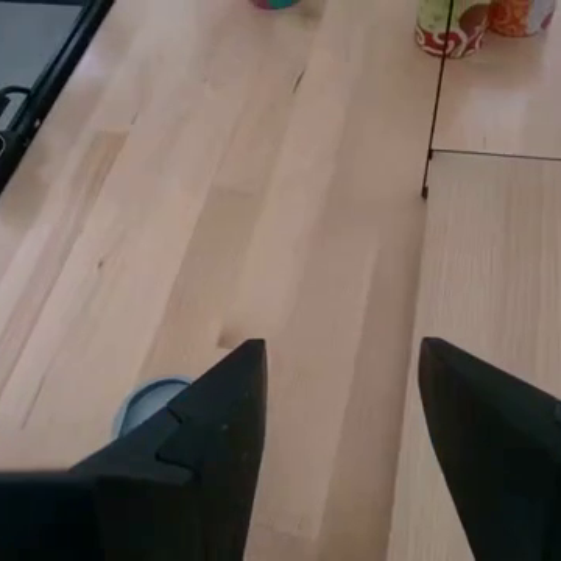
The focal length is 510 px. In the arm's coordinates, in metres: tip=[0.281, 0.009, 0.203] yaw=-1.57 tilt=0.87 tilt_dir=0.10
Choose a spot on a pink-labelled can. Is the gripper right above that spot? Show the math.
Pink-labelled can: pixel (513, 25)
Where the gripper would land: (365, 486)
Offset right in the picture ≈ 0.147 m
Offset up in the picture ≈ 0.360 m
Picture right, in the arm's axes = (cos(yaw), sin(yaw)) = (cos(-1.57), sin(-1.57)) = (0.001, -1.000)
Picture up, in the arm's axes = (-sin(yaw), cos(yaw)) = (1.000, 0.001)
Move = offset right × picture right + offset up × picture up = 0.147 × (0.001, -1.000) + 0.360 × (1.000, 0.001) = (0.360, -0.147) m
Target = tip + move = (0.281, 0.009) + (0.360, -0.147) = (0.641, -0.138) m
Length of the move = √(0.360² + (-0.147)²) = 0.389 m
Lined up (within 0.02 m)? 0.389 ≥ 0.02, so no
